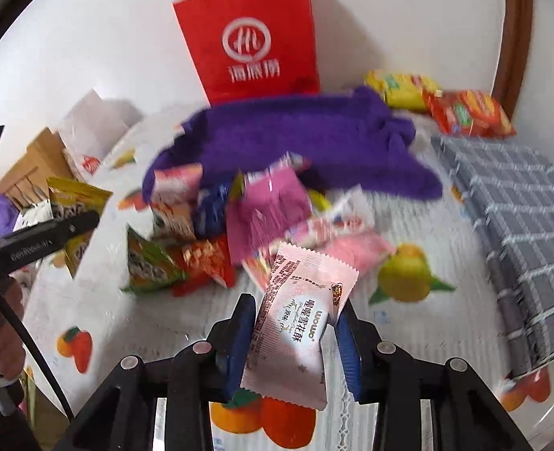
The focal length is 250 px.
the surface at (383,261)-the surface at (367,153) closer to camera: The surface at (383,261)
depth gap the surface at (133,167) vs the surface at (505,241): 254 mm
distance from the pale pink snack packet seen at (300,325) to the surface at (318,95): 403 mm
